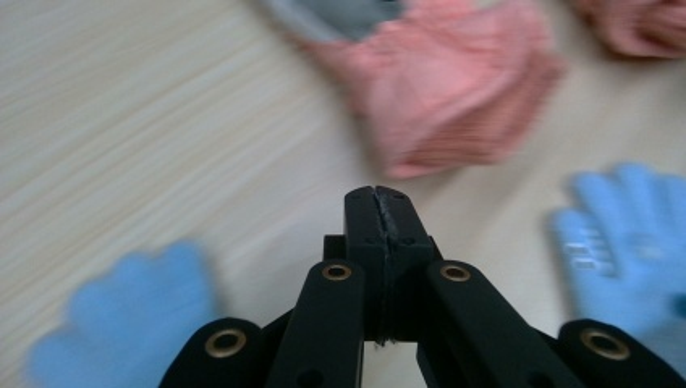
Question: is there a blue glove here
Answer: yes

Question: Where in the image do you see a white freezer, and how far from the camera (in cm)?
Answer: This photo doesn't show any white freezer.

